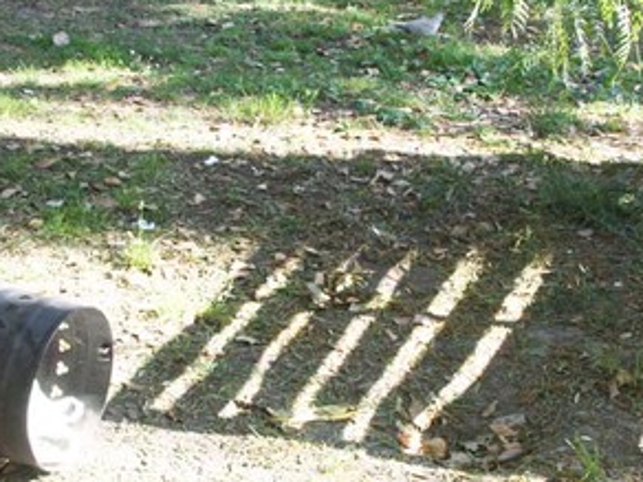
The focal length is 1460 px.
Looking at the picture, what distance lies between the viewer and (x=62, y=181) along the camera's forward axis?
18.1ft

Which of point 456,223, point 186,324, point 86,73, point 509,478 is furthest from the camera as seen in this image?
point 86,73

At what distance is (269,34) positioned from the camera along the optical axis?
25.4 feet

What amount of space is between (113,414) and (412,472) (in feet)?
2.70

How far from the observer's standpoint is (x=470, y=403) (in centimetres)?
409

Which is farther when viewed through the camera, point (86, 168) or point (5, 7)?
point (5, 7)

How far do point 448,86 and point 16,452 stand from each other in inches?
154

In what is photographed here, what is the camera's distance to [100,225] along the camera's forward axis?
201 inches

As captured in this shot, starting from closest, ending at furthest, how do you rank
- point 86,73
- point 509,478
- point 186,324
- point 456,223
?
point 509,478 → point 186,324 → point 456,223 → point 86,73

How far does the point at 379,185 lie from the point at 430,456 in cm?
197

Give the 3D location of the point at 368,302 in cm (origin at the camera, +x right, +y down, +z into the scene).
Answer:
(15, 20, 467)

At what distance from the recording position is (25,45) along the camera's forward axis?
7.20 metres

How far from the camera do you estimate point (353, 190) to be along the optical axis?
5567 millimetres

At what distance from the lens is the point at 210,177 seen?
564 cm

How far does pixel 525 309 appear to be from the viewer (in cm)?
466

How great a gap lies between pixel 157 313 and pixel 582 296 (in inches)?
53.7

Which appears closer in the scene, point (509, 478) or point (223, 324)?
point (509, 478)

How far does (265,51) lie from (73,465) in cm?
408

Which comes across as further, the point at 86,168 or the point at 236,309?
the point at 86,168

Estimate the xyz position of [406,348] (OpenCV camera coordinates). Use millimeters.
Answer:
(251, 322, 4381)

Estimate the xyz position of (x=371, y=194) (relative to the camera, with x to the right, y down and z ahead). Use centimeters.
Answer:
(18, -17, 553)

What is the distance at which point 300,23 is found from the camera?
7974 millimetres

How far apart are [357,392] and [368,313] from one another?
0.52 meters
